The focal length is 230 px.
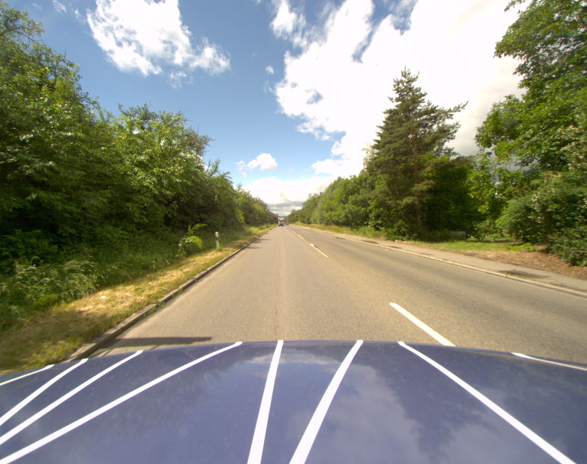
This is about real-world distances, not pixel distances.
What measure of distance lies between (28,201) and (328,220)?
159ft

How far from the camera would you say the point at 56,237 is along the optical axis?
25.2 feet

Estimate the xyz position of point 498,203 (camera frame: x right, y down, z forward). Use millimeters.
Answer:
(11887, -1662, 14312)

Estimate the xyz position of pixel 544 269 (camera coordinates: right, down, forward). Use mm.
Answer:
(7902, 1173, 7924)

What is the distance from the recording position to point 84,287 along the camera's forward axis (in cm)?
502

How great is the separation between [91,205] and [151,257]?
10.4 feet

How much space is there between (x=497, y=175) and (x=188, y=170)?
15.9 meters

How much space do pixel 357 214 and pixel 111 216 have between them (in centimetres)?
2386

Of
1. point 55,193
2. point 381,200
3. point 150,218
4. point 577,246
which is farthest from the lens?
point 381,200

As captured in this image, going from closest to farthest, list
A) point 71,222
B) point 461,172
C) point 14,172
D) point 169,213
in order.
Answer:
point 14,172 → point 71,222 → point 169,213 → point 461,172

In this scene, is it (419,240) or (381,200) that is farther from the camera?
(381,200)

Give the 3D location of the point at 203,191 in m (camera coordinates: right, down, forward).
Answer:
(-6.63, -2.95, 16.70)

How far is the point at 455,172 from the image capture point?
18645mm

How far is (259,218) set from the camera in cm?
5948

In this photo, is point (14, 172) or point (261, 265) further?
point (261, 265)

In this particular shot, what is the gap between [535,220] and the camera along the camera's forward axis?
832 centimetres

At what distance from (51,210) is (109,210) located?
4.35 metres

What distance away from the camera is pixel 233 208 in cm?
2781

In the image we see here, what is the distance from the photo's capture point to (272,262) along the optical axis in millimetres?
9558

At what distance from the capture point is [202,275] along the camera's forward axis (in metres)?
7.22

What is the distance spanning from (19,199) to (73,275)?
8.55 feet

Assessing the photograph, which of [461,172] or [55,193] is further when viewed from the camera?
[461,172]

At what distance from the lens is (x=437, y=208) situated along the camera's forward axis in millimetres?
22998
